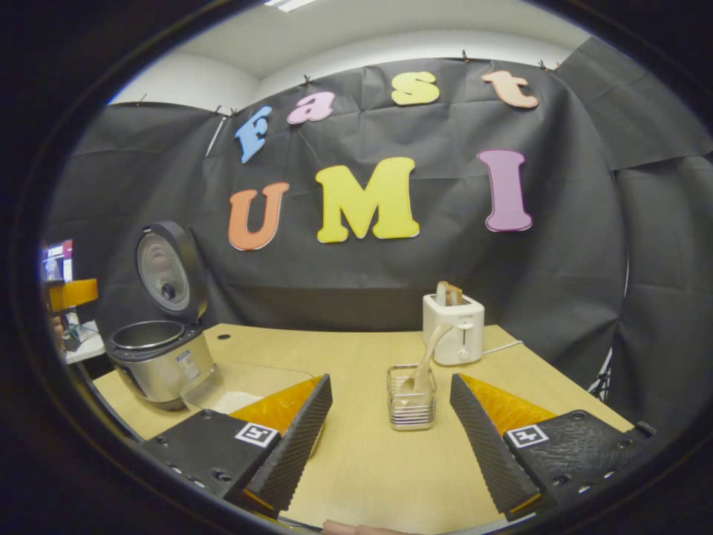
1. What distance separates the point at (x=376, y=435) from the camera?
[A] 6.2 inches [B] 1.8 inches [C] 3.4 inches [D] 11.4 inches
[D]
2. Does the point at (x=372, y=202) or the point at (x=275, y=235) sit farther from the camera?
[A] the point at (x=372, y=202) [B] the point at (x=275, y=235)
[B]
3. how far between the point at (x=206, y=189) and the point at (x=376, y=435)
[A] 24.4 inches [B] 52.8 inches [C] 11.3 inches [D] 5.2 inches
[B]
